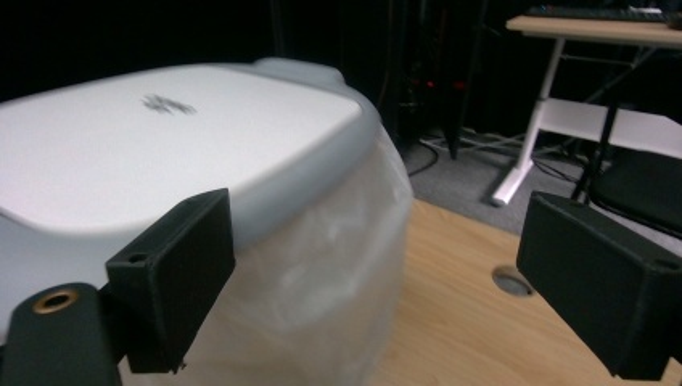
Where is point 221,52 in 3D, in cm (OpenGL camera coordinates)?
(-47.2, 55.5, -137.7)

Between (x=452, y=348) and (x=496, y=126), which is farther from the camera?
(x=496, y=126)

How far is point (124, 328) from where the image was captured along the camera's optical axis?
0.205 ft

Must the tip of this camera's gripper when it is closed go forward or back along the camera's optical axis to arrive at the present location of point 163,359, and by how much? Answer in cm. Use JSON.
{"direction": "back", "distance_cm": 4.8}

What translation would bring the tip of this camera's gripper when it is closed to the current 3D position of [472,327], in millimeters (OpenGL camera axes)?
(126, -131, -244)

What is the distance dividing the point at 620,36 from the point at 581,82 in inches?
25.64

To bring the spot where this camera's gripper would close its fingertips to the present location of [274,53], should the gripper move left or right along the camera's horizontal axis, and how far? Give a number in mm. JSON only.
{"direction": "left", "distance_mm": 285}

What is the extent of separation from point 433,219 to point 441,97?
5.599 ft

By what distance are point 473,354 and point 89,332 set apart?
351mm

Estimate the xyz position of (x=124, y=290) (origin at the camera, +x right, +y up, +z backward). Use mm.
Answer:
(-38, -17, -61)

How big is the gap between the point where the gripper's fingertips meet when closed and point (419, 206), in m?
0.437

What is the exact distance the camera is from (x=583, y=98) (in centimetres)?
165.9

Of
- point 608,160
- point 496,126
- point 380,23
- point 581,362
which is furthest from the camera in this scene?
point 496,126

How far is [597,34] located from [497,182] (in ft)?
2.655

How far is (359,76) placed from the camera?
1558mm

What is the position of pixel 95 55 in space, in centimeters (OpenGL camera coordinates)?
(-72.7, 40.8, -103.0)

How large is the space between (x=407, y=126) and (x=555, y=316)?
5.503ft

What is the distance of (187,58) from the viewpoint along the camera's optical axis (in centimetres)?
127.5

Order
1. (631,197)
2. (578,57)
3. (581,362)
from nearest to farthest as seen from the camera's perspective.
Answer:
(581,362) → (631,197) → (578,57)

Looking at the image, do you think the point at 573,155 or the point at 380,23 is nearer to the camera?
the point at 380,23

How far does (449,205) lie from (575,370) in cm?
131.1

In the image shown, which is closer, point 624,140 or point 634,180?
point 634,180

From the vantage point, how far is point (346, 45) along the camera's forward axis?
1.506m

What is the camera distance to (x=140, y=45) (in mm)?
1126

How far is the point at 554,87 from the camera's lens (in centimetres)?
169.7

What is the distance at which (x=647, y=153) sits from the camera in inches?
40.48

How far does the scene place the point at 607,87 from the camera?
1580 millimetres
